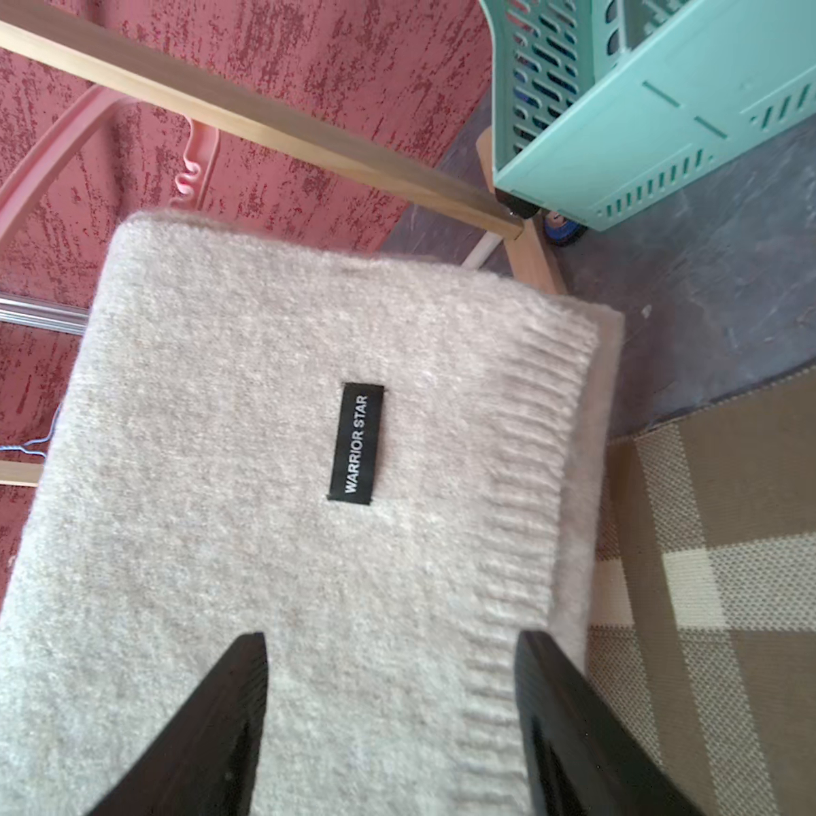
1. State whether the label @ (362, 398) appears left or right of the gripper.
Left.
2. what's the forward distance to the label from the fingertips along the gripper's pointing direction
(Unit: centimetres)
About 12cm.
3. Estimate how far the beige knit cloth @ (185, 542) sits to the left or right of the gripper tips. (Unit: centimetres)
8cm left.
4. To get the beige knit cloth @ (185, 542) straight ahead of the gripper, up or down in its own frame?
Down.
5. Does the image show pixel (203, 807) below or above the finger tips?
Below.
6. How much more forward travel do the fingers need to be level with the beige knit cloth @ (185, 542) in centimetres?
About 8cm.
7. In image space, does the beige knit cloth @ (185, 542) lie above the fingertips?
Yes.
